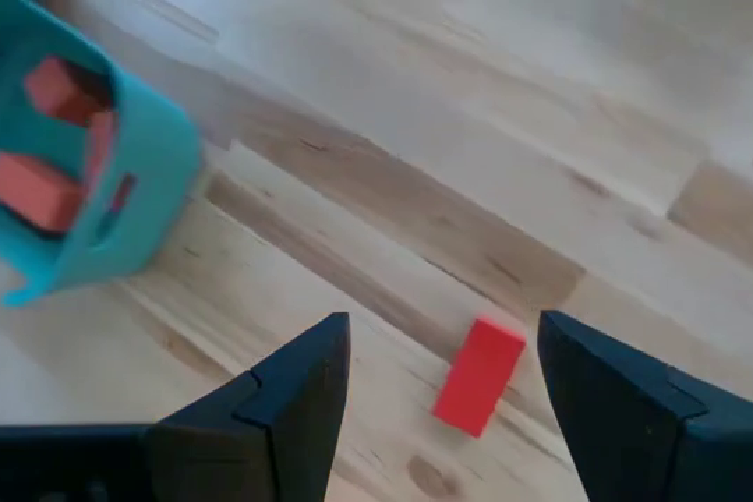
**Question:** Putting the orange block at pixel (24,183) into the spot the red block at pixel (485,361) currently occupies means moving it which way in the image, right or left?
1) right
2) left
**Answer:** 1

**Question:** From the camera's viewpoint, should the orange block at pixel (24,183) be moved right or left to close the sideways gap to the red block at pixel (485,361)?
1) left
2) right
**Answer:** 2

